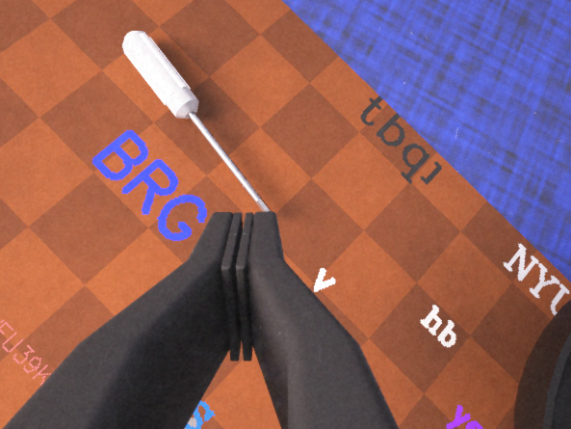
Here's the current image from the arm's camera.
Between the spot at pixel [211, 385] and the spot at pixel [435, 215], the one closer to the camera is the spot at pixel [211, 385].
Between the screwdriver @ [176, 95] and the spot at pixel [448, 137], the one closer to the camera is the screwdriver @ [176, 95].
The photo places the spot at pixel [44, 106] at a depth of 19.0 cm.
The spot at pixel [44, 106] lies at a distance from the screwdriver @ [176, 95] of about 6.1 cm.
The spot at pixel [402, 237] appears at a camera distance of 20.2 cm.
